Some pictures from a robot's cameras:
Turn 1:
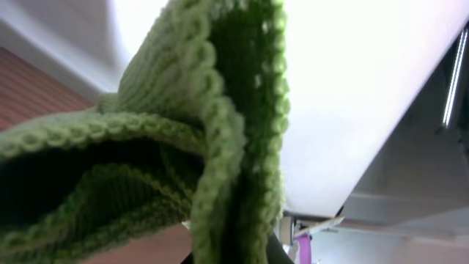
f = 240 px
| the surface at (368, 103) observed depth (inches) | 13.0 |
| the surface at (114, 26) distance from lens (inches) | 9.0 |
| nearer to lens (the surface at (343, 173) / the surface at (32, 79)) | surface at (32, 79) |
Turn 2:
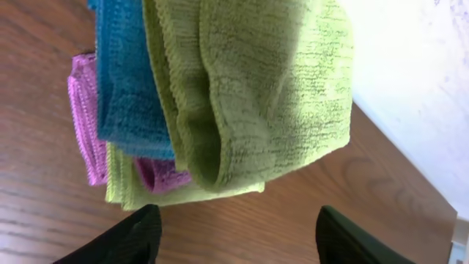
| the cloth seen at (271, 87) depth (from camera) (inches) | 5.1 |
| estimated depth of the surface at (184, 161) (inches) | 4.3 |
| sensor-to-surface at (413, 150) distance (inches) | 21.3 |
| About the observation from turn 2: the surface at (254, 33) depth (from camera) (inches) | 4.5 |
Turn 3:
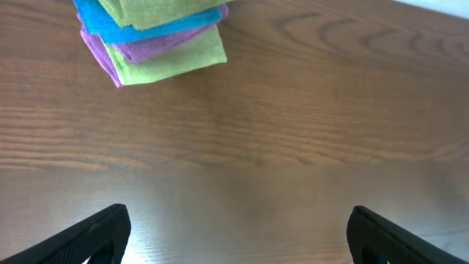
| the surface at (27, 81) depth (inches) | 11.9 |
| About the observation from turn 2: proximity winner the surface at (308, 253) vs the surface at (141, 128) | surface at (141, 128) |
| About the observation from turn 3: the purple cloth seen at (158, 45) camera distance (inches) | 11.4 |
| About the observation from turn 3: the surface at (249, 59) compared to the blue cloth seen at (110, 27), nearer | blue cloth seen at (110, 27) |
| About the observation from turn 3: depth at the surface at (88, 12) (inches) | 9.5 |
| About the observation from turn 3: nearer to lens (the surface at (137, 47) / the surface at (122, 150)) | surface at (137, 47) |
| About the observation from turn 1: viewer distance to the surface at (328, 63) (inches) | 10.4 |
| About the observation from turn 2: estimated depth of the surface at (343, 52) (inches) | 6.5 |
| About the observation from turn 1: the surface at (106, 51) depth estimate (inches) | 10.0 |
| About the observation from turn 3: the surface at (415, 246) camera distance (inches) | 2.4 |
